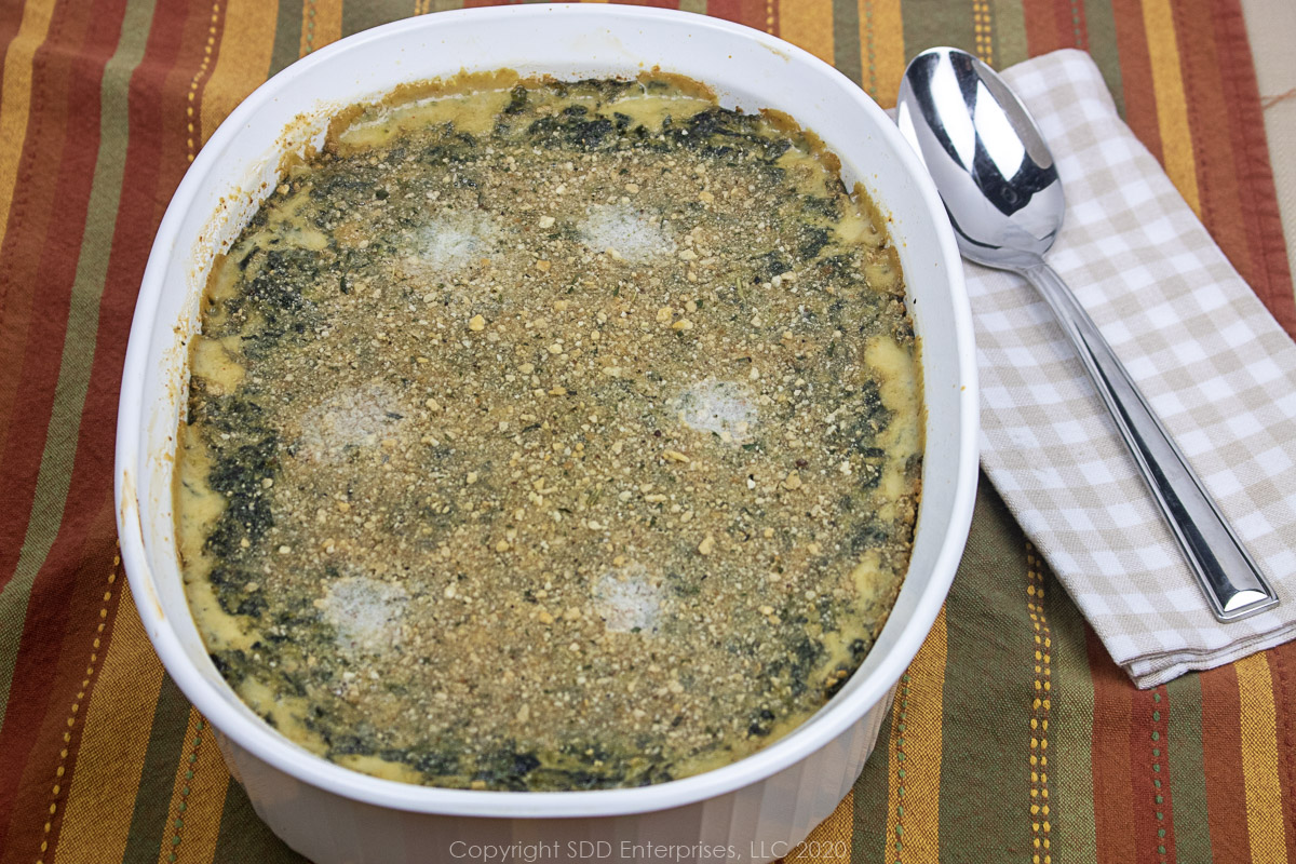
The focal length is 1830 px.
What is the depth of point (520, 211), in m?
0.53
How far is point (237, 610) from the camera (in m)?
0.47
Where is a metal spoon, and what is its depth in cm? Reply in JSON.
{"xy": [1017, 239], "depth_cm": 58.4}
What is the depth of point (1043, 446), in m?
0.56
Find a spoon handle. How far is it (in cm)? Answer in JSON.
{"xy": [1162, 466], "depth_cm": 54.5}
